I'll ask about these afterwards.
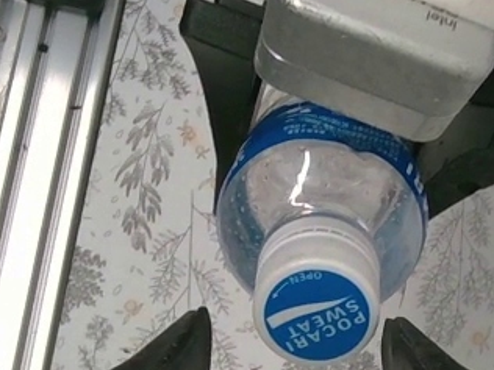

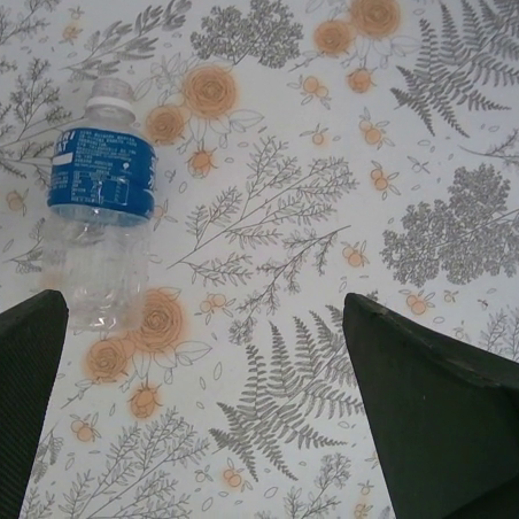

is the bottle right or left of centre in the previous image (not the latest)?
right
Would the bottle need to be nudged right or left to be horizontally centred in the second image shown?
right
